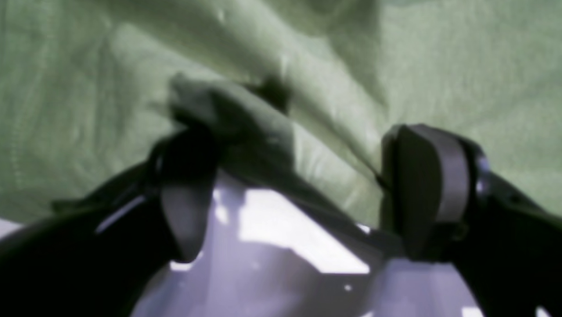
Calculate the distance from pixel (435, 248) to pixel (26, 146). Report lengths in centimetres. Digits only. 12.9
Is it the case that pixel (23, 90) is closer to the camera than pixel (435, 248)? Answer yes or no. No.
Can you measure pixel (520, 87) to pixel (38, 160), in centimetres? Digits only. 16.0
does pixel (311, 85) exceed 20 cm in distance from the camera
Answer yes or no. No.
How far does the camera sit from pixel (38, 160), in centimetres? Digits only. 11.0
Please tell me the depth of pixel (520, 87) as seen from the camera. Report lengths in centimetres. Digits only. 9.8
